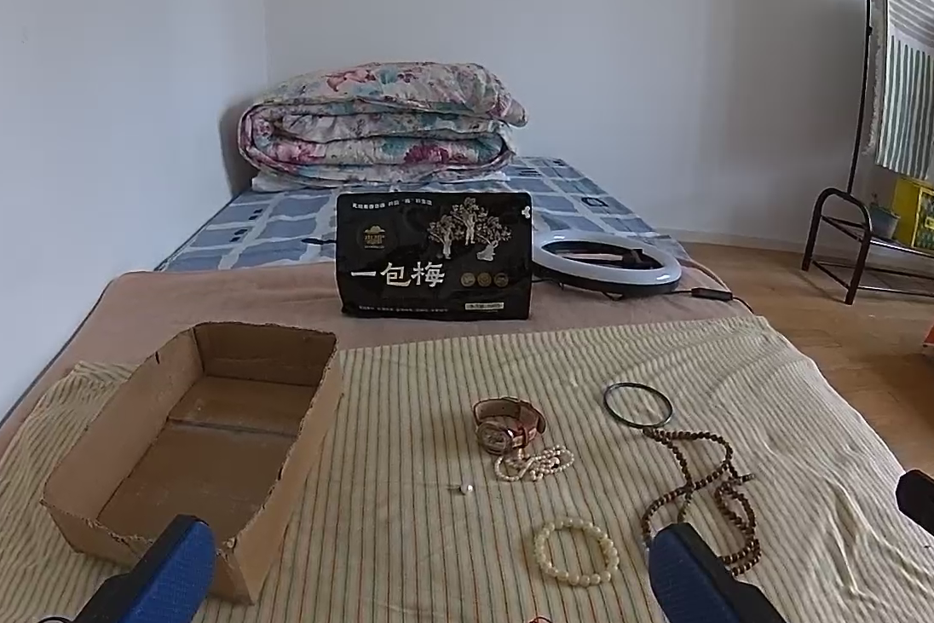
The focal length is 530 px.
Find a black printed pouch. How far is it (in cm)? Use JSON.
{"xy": [435, 268], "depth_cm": 61.9}
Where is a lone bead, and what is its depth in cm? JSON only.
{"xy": [464, 489], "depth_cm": 39.4}
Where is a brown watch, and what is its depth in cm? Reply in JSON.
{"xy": [509, 423], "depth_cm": 46.5}
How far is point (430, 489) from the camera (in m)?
0.397
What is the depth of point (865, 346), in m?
1.234
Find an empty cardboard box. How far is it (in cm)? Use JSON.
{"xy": [196, 451], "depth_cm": 42.2}
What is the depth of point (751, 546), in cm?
32.5
